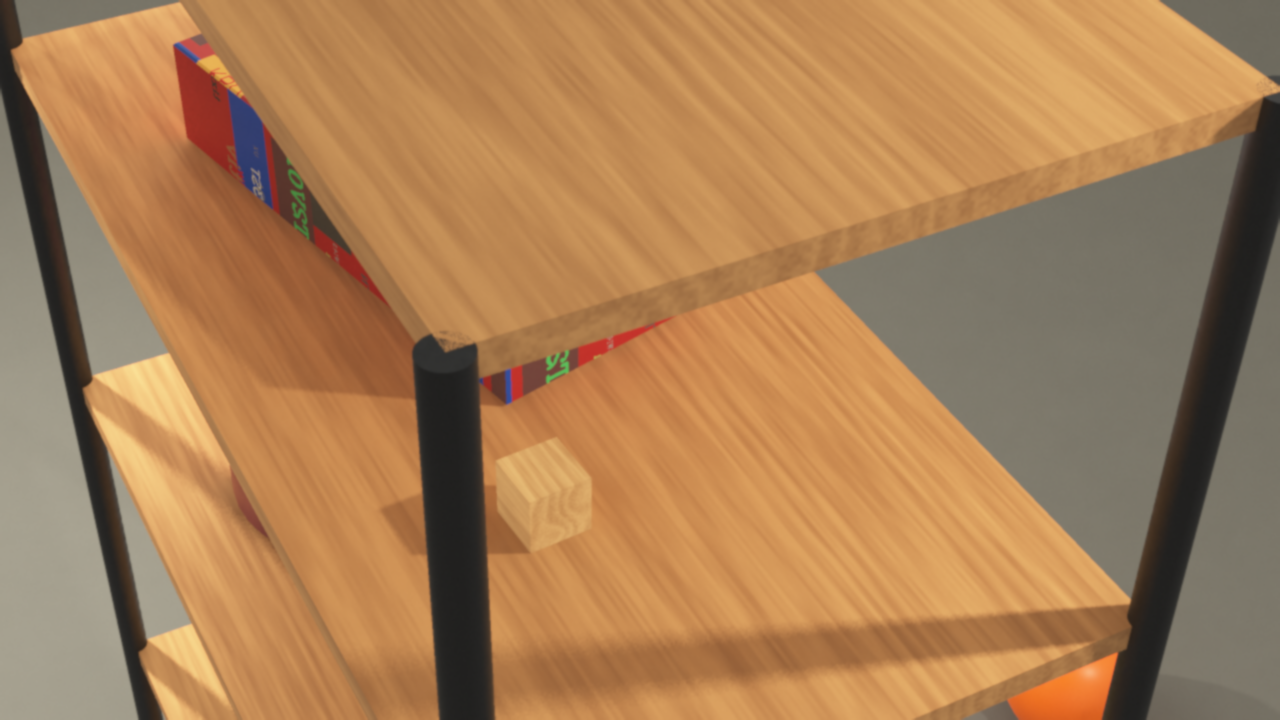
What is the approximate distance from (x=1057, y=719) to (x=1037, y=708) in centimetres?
1.2

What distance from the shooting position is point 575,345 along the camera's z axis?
0.384 metres

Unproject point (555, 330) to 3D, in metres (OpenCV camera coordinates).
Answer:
(-0.016, -0.005, 0.379)

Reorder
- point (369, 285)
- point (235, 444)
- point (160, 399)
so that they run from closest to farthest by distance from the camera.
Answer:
point (235, 444), point (369, 285), point (160, 399)

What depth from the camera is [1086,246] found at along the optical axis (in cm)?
153.9

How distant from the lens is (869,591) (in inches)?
21.85

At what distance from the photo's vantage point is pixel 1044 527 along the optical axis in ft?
1.887

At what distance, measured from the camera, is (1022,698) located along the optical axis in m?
1.139

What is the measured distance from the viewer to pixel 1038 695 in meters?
1.129

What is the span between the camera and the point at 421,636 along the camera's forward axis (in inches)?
21.25

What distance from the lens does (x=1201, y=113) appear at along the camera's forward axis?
43.4cm

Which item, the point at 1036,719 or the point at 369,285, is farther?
the point at 1036,719

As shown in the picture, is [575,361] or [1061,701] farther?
[1061,701]

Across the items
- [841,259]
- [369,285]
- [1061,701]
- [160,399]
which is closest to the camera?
[841,259]

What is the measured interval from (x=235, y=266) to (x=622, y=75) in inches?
10.13

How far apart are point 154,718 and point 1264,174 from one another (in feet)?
2.337

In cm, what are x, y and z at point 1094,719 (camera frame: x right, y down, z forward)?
(25.1, 19.9, 112.3)

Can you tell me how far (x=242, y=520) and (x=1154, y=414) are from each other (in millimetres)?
774

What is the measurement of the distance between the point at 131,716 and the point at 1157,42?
87.2 cm

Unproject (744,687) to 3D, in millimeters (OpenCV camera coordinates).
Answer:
(27, 85, 528)

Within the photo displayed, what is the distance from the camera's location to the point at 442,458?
37.7cm

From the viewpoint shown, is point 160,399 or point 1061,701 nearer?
point 160,399

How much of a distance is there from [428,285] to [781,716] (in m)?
0.189
